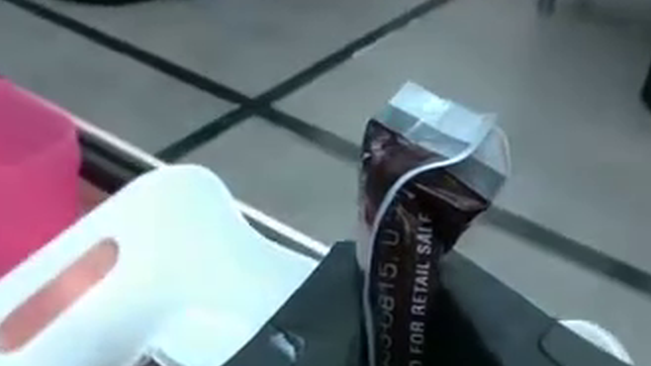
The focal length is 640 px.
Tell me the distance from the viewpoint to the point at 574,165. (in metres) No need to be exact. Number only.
1.9
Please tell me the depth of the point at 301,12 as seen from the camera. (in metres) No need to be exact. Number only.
2.6
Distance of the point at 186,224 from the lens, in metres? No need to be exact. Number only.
0.3
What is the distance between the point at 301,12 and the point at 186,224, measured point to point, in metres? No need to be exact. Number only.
2.4
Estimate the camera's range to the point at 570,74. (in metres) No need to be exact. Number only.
2.3
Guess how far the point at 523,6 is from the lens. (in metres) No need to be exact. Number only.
2.7
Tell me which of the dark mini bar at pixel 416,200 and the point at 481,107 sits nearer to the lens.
dark mini bar at pixel 416,200
